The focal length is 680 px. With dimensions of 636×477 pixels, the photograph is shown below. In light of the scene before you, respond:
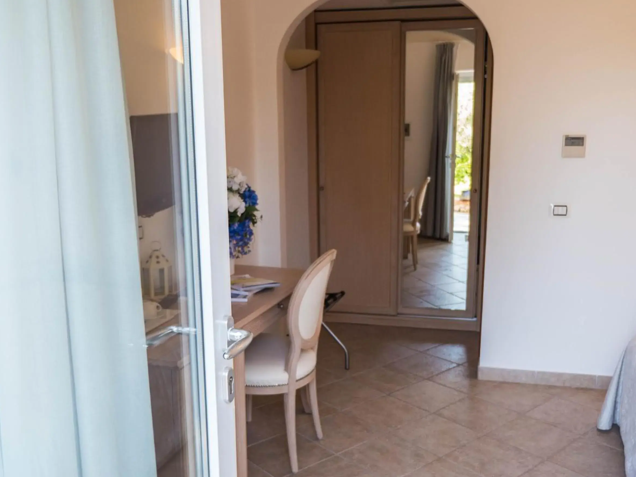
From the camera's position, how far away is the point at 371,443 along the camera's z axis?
9.99ft

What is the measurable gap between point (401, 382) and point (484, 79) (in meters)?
2.09

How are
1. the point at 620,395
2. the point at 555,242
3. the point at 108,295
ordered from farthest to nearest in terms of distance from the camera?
the point at 555,242, the point at 620,395, the point at 108,295

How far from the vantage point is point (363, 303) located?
16.4ft

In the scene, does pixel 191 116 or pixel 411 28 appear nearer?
pixel 191 116

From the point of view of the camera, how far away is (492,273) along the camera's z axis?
3.72 meters

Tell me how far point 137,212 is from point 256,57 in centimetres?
289

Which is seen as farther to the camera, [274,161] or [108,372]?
[274,161]

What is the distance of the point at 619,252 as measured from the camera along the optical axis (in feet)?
11.6

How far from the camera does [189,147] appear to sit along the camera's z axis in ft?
3.93

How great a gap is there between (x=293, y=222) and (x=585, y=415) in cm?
223

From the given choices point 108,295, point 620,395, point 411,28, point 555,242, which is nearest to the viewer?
point 108,295

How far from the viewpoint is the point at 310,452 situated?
2.96 meters

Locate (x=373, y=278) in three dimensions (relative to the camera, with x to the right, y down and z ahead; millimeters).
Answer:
(402, 293, 4942)

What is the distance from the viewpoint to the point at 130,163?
44.8 inches

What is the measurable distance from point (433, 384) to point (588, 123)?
1.60 meters

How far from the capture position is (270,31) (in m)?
3.85

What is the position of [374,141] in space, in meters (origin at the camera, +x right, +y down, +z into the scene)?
(0.40, -0.68, 4.77)

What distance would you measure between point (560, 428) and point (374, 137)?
238cm

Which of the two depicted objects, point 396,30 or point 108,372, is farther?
point 396,30

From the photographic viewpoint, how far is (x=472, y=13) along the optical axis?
14.8 feet

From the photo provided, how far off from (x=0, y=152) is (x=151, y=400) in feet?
1.67

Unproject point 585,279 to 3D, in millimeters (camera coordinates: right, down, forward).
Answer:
(1422, 219, 3595)
